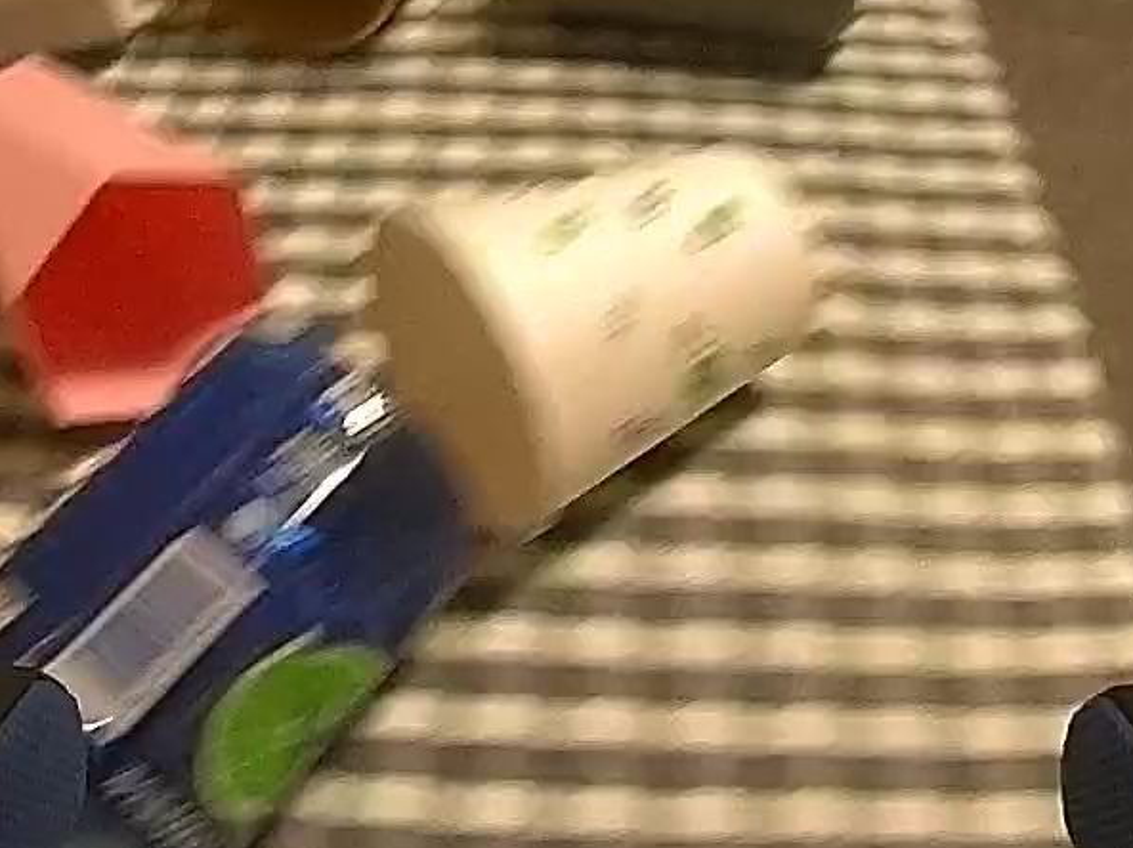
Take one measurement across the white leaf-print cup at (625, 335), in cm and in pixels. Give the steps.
True span ≈ 5.9 cm
Edge pixels: (523, 189), (688, 426)
Span in pixels = sqrt((688 - 523)^2 + (426 - 189)^2) = 289 px
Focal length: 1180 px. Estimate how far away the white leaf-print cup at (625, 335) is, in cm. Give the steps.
Distance from the camera = focal length * true span / span in pixels = 1180 * 5.9 / 289 = 24.1 cm
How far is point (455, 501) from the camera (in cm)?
21.6
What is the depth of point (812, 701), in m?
0.23
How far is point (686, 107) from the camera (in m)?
0.35
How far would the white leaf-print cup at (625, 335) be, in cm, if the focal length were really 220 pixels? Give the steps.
Distance from the camera = focal length * true span / span in pixels = 220 * 5.9 / 289 = 4.5 cm
